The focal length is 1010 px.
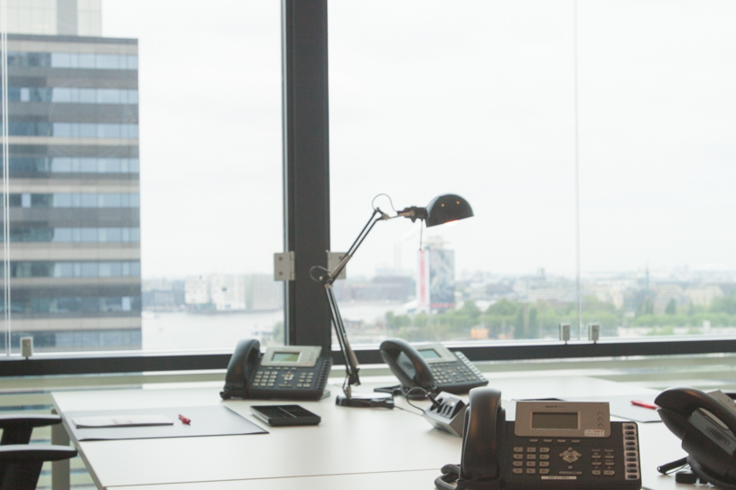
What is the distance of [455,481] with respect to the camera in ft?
5.49

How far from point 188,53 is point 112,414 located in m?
1.49

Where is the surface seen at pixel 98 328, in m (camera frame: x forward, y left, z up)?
(3.51, 0.94, -0.29)

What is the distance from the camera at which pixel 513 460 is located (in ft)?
5.47

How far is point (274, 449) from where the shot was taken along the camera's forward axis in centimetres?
216

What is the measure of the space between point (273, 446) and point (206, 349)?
1429 mm

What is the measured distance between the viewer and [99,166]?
3519mm

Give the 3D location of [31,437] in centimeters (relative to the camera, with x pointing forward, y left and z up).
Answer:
(314, 105, -60)

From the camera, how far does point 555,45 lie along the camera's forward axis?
3941mm

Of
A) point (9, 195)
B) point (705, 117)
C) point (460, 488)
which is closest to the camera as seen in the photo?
point (460, 488)

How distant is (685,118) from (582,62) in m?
0.51

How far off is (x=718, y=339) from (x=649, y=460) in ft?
7.27

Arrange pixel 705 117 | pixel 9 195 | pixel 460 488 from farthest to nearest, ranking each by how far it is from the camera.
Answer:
1. pixel 705 117
2. pixel 9 195
3. pixel 460 488

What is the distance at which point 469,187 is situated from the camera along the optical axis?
3835 mm

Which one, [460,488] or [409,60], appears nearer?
[460,488]

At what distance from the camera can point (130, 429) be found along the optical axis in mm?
2417

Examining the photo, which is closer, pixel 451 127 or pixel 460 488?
pixel 460 488

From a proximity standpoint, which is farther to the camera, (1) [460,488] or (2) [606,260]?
(2) [606,260]

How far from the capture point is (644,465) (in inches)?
77.1

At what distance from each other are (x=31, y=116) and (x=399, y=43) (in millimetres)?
1345

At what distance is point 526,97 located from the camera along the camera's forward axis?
3905mm

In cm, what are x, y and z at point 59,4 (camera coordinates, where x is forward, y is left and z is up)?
(348, 106, 83)

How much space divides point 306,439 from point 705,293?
92.8 inches
